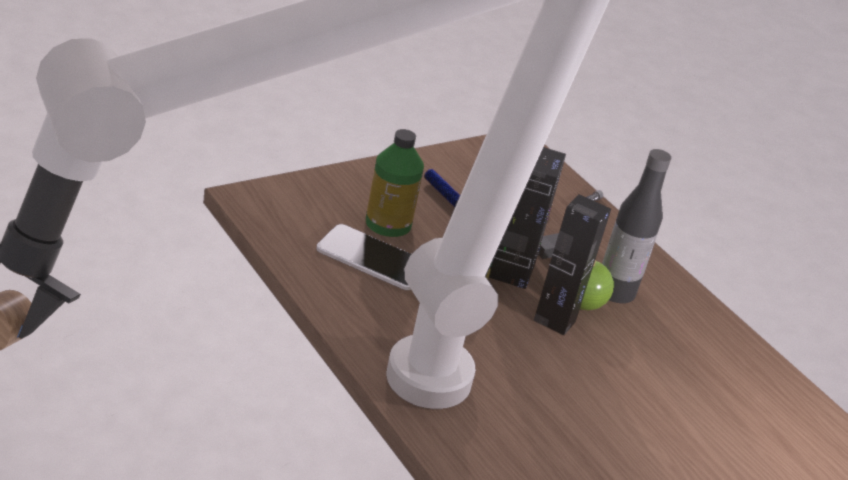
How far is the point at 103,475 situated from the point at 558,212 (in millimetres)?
1137

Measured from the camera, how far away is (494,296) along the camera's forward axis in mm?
1510

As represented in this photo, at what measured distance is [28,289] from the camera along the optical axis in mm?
2964

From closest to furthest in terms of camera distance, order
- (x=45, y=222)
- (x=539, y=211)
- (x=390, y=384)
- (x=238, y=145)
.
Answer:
(x=45, y=222), (x=390, y=384), (x=539, y=211), (x=238, y=145)

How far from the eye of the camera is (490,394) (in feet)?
5.324

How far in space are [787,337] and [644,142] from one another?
36.21 inches

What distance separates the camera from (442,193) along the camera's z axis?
1.947 metres

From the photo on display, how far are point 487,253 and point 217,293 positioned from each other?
1.689 metres

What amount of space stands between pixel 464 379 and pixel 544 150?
1.168 ft

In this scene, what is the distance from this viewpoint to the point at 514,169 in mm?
1418

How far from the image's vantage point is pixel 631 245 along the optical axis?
5.796 feet

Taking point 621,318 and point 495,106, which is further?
point 495,106

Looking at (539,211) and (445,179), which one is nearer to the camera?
(539,211)

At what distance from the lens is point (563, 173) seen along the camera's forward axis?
2.081 meters

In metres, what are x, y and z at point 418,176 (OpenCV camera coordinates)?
(-0.008, -0.089, 1.812)

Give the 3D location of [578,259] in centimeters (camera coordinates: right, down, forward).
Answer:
(20.0, 2.5, 167.4)

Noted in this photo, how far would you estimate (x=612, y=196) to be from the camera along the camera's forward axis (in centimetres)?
372.7
